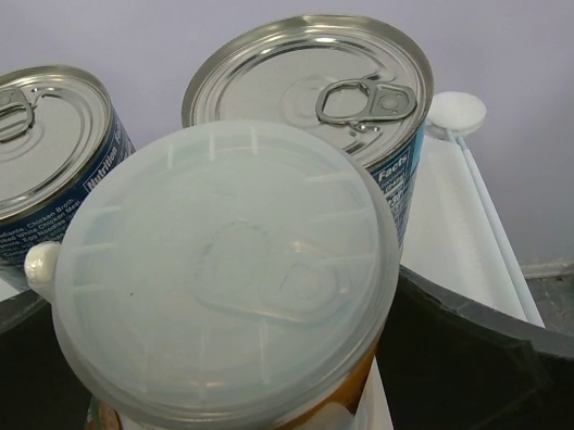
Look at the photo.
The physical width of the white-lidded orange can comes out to 6.2 cm.
